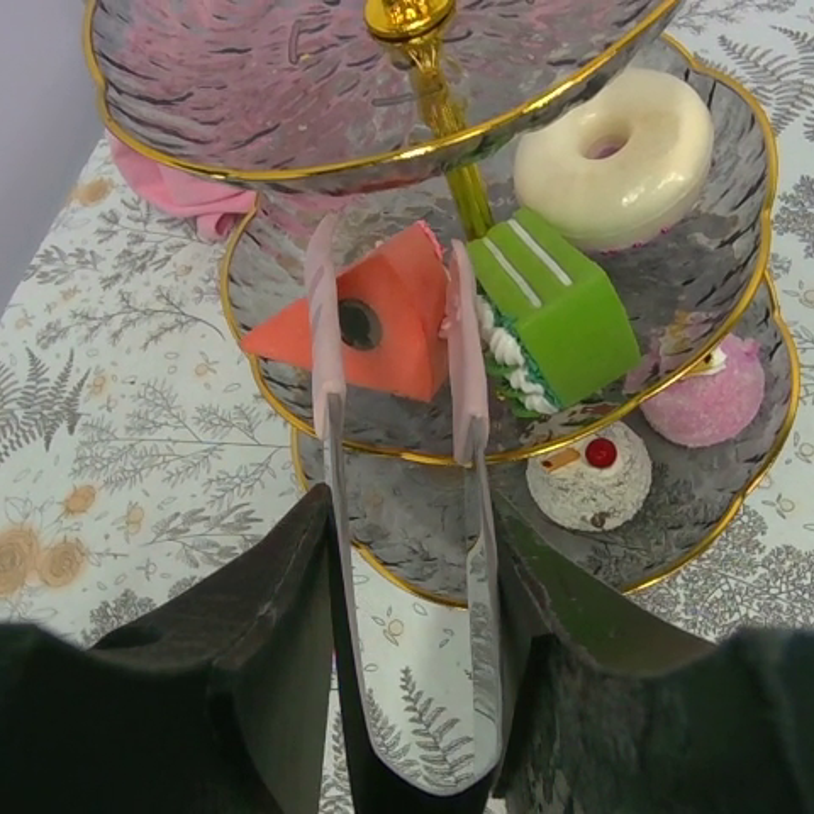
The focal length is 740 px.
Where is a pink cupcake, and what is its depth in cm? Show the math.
Location: (706, 406)
Endpoints: (665, 438), (760, 364)
Size in pixels = √((760 - 665)² + (438 - 364)²) = 120 px
Physical size ≈ 5.1 cm
Depth = focal length · physical size / size in pixels = 740 · 5.1 / 120 = 31.4 cm
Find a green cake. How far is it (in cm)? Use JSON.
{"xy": [555, 331], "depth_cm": 20.4}
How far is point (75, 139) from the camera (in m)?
0.649
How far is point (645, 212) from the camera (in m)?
0.236
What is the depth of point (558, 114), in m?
0.142
